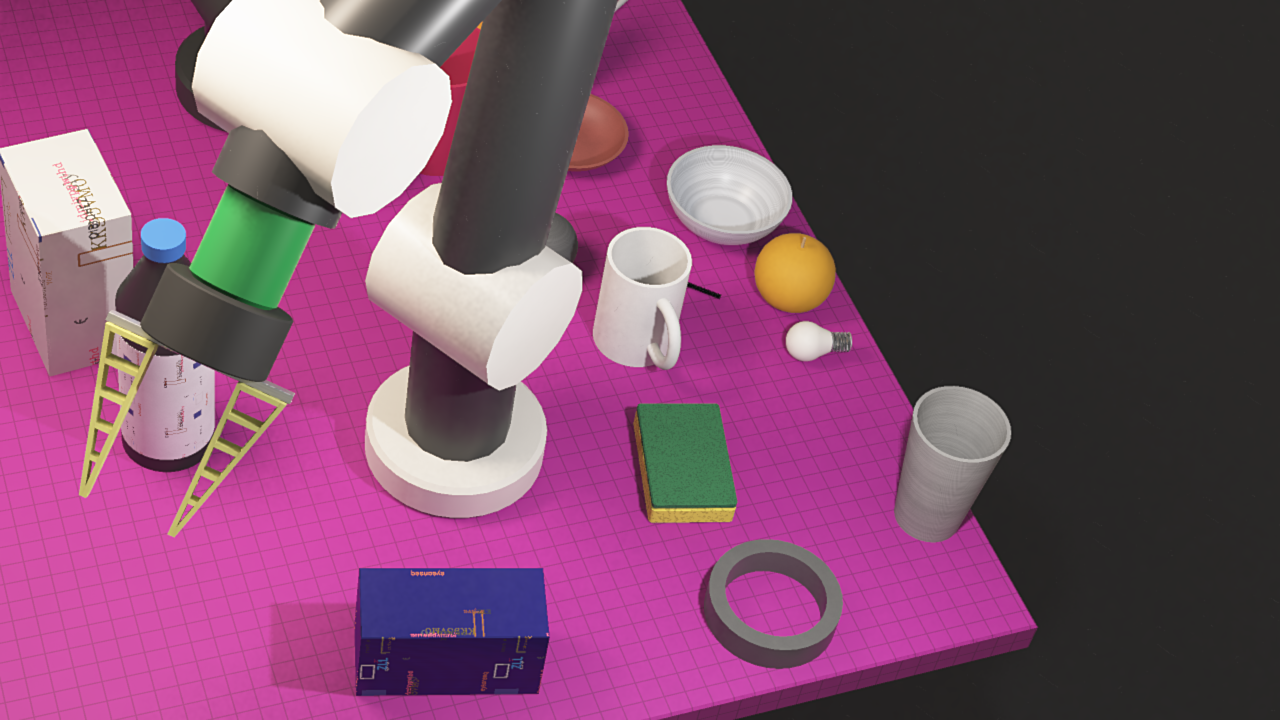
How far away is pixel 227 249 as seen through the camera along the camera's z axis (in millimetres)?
1303

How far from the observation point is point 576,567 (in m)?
1.641

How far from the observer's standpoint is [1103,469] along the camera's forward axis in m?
2.964

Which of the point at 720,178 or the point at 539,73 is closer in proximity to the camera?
the point at 539,73

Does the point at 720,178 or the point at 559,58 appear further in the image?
the point at 720,178

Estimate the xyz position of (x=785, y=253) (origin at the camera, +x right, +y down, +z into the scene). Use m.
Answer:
(0.119, -0.087, 1.812)

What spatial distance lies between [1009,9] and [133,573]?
2.366 metres

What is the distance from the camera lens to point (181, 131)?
6.209ft

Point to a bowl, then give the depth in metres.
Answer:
(728, 194), 1.929 metres

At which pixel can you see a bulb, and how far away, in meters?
(815,341), 1.793 meters

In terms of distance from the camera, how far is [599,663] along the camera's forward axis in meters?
1.587

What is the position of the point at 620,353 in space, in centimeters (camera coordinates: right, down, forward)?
(-1.6, -0.5, 177.6)

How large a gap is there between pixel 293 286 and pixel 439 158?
0.595ft

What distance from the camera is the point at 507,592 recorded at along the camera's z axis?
1.529 m

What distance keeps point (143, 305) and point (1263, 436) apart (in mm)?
1943

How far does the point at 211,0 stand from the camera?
5.942 ft

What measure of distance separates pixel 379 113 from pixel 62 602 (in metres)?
0.495

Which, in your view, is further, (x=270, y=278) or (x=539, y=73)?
(x=539, y=73)

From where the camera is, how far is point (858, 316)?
1859 mm
